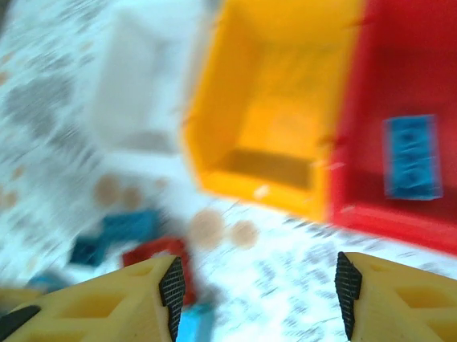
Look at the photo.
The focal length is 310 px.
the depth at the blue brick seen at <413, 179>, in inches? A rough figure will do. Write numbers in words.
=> Nine inches.
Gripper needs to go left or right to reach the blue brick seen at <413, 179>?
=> Right.
